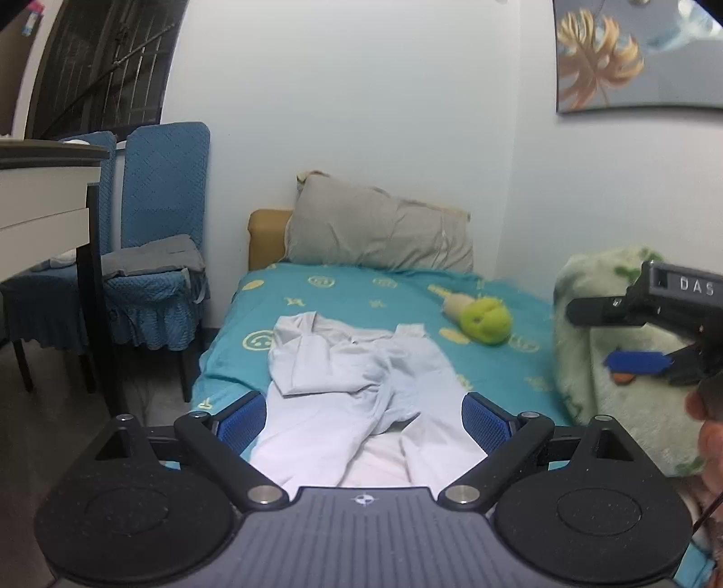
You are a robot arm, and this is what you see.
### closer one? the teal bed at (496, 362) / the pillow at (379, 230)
The teal bed

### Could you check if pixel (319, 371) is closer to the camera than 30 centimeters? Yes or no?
No

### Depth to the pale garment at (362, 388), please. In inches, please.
Around 17.9 inches

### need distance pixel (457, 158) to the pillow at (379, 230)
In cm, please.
Around 56.4 centimeters

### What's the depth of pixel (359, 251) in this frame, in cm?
Around 114.4 centimeters

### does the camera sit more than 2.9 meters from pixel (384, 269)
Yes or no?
No

